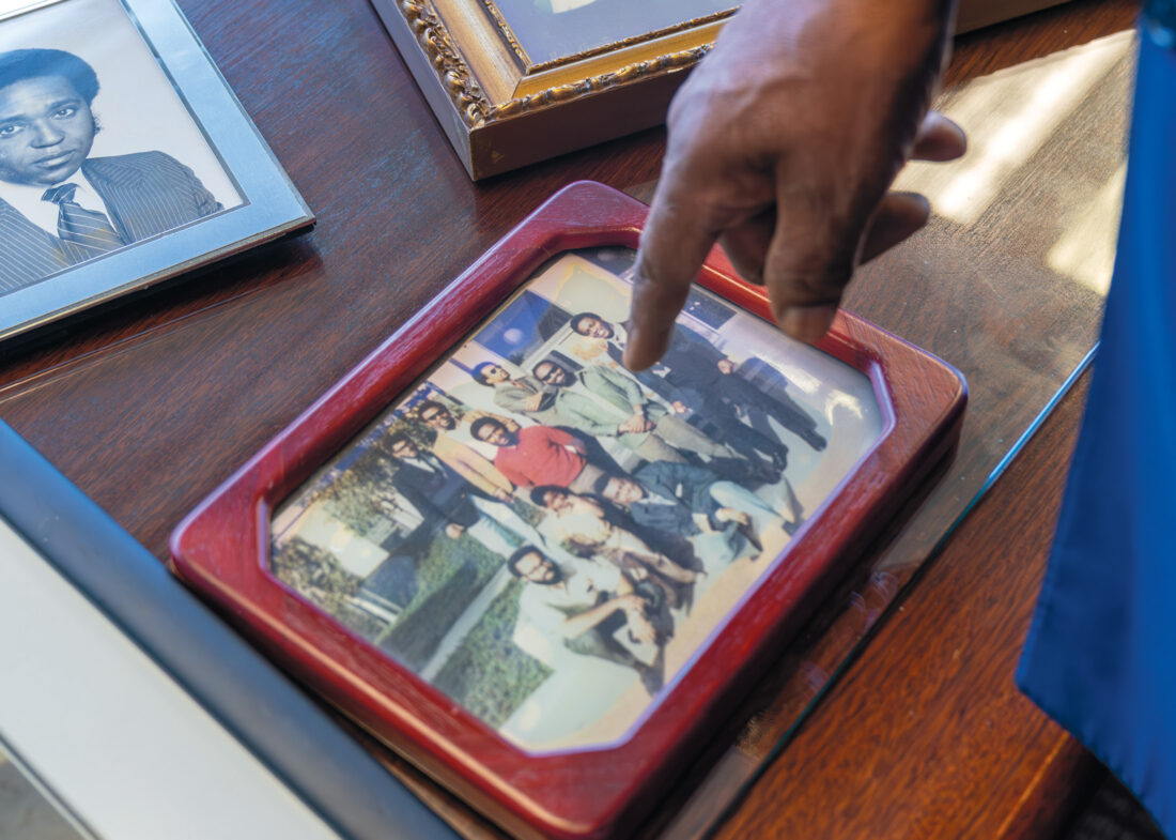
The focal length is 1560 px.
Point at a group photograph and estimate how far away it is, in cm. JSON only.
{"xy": [576, 501], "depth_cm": 57.1}
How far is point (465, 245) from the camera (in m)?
0.681
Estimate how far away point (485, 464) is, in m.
0.580
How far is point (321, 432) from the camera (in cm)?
57.8
